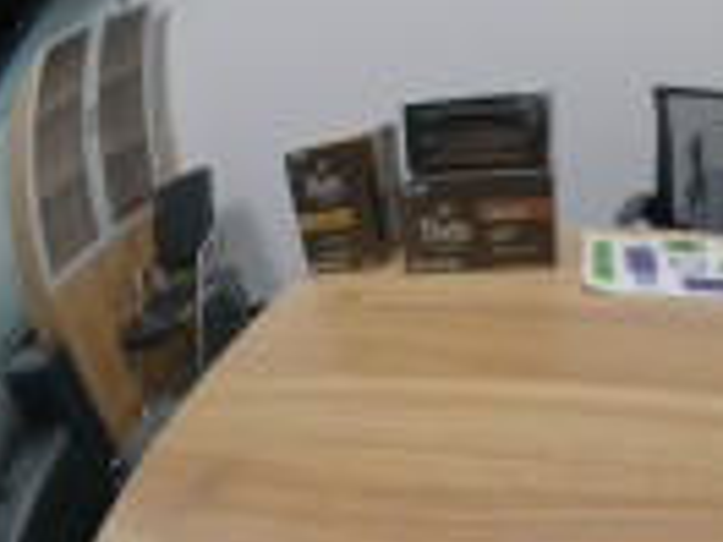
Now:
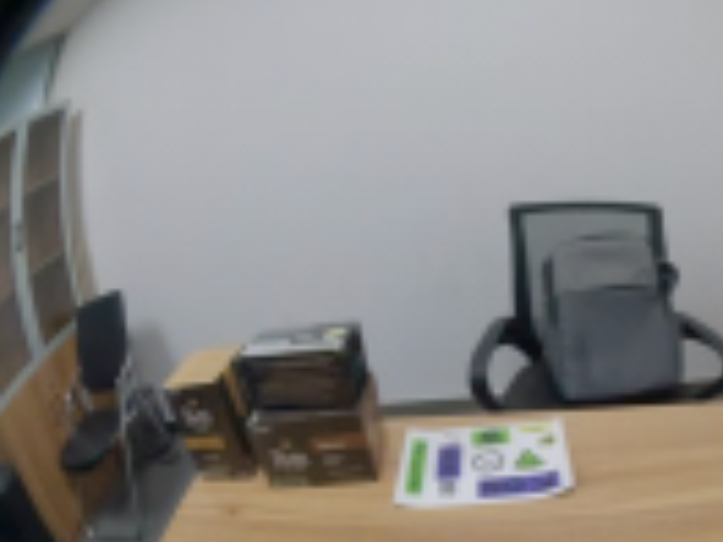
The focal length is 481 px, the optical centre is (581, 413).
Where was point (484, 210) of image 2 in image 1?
[617, 98]
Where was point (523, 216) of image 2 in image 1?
[668, 97]
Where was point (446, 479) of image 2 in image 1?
[642, 272]
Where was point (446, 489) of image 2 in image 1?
[644, 280]
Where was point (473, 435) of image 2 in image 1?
[664, 242]
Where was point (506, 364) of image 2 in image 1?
hidden
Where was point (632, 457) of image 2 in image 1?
out of view
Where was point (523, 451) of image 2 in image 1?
out of view
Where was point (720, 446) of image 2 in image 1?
out of view
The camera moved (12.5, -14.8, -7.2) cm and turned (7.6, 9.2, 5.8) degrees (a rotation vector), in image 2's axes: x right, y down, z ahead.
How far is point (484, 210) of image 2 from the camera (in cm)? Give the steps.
Match in image 1: (617, 98)
Lens distortion: too large to triangulate
Depth ≈ 148.2 cm
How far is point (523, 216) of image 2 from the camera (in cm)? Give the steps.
Match in image 1: (668, 97)
Lens distortion: too large to triangulate
Depth ≈ 118.2 cm
